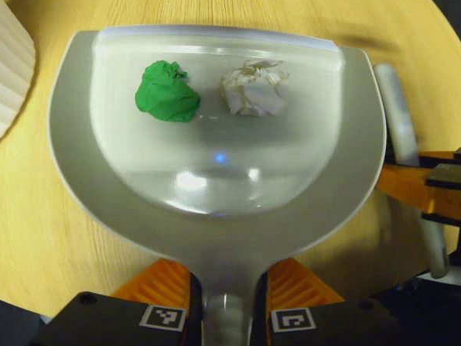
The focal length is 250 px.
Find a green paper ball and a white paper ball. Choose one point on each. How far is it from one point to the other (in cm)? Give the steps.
Green paper ball: pixel (166, 92), depth ≈ 15.7 cm
White paper ball: pixel (256, 87), depth ≈ 16.6 cm
Difference in the image plane ≈ 6.1 cm
Depth difference = 16.6 − 15.7 = 0.9 cm
Distance = √(difference in the image plane² + depth difference²) = √(6.1² + 0.9²) = 6.2 cm
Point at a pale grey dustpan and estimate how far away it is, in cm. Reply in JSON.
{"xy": [218, 226], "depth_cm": 14.6}
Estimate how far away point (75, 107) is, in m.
0.145
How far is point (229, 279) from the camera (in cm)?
10.1
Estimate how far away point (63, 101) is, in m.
0.134
